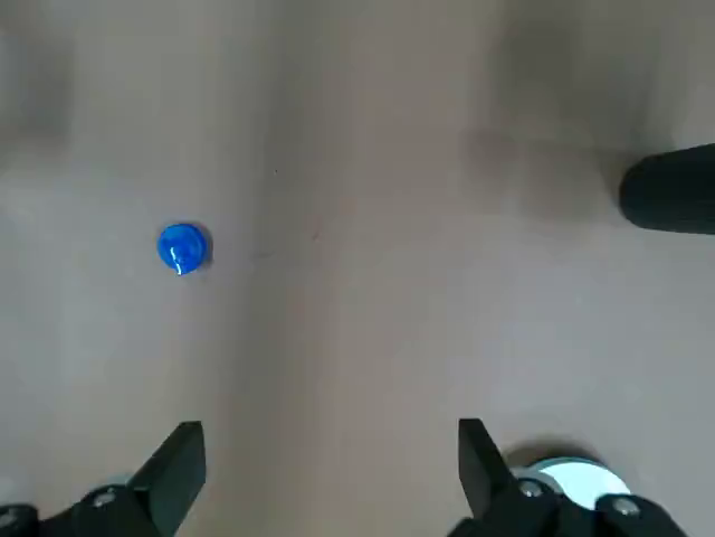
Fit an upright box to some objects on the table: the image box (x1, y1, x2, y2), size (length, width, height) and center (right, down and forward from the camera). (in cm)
- blue plastic cap: [158, 224, 208, 275], [6.1, 5.3, 4.1], [-22.4, -2.9, 56.3] cm

